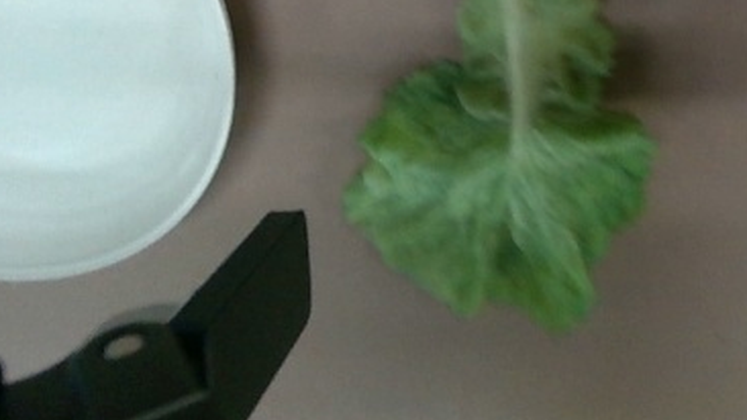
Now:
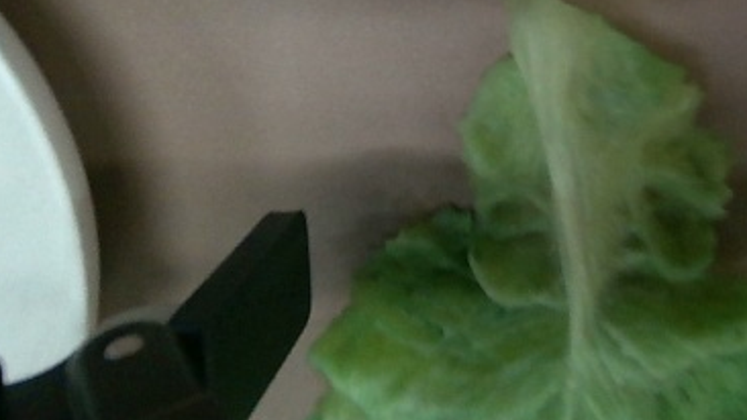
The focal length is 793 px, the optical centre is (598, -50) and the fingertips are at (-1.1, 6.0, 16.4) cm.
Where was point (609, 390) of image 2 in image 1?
[533, 171]
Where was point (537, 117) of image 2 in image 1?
[501, 8]
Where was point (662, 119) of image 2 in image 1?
[574, 14]
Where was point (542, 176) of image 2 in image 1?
[502, 43]
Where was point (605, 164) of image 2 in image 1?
[539, 37]
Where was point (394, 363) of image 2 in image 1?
[407, 145]
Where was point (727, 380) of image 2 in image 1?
[606, 175]
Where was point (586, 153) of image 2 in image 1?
[529, 31]
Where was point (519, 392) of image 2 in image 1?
[480, 168]
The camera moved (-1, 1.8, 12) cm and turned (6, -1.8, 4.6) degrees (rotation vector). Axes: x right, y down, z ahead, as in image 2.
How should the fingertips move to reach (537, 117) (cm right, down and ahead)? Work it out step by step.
Same point in image 1: (501, 8)
Lens distortion: small, but the point shifts too little to triangulate reliably
Estimated depth ≈ 16.3 cm
Right of the camera = (x − centre x) × depth ÷ focal length = (537 − 598) × 16.3 ÷ 793 = -1.3 cm
Down from the camera = (y − centre y) × depth ÷ focal length = (117 − (-50)) × 16.3 ÷ 793 = 3.4 cm
Offset = (right, down, depth) − fingertips = (-1.3, 3.4, 16.3) − (-1.1, 6.0, 16.4) = (-0.2, -2.6, -0.1) cm
Between the fingers? no
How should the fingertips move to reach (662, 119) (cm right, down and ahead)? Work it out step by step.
Same point in image 1: (574, 14)
Lens distortion: small
With the camera's turn undone = (574, 14) rotated by (-6, 1.8, -4.6) degrees = (607, 99)
Shift in x = 607 − 662 = -55 px
Pixels from centre = 607 − 598 = 9 px
Depth = (focal length × move right − pixels from centre × move ahead) ÷ shift = (793 × (-1) − 9 × 12) ÷ (-55) = (-793 − 108) ÷ (-55) = -901 ÷ (-55) = 16.4 cm
Right of the camera = (x − centre x) × depth ÷ focal length = (662 − 598) × 16.4 ÷ 793 = 1.3 cm
Down from the camera = (y − centre y) × depth ÷ focal length = (119 − (-50)) × 16.4 ÷ 793 = 3.5 cm
Offset = (right, down, depth) − fingertips = (1.3, 3.5, 16.4) − (-1.1, 6.0, 16.4) = (2.4, -2.5, 0.0) cm
Between the fingers? no
